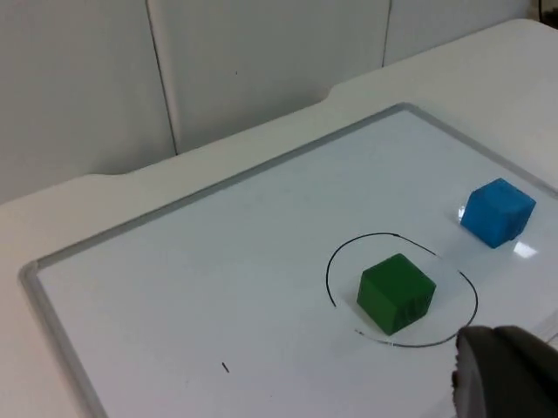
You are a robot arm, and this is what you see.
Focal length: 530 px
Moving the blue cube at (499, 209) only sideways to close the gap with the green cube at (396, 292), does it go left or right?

Left.

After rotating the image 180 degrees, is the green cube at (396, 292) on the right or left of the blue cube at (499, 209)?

Right.

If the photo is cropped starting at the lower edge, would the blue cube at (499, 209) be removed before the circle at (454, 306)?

No.

